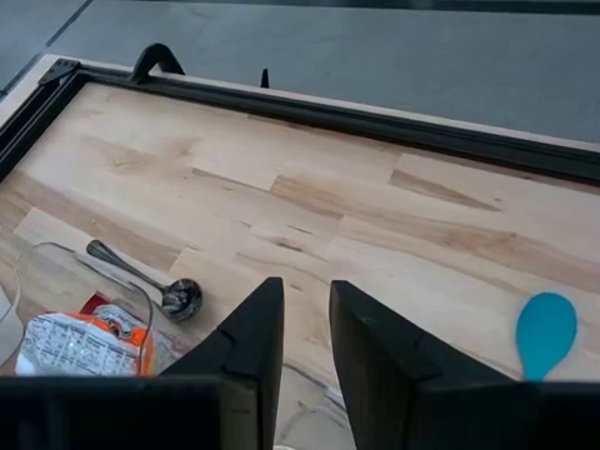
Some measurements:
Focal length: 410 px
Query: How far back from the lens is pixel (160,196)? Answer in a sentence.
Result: Relative to the camera, pixel (160,196) sits at a depth of 48.6cm.
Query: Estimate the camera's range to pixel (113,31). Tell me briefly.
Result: By my estimate, pixel (113,31) is 257.8cm from the camera.
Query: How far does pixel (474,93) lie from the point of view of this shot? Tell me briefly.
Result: The scene depth at pixel (474,93) is 155.9cm.
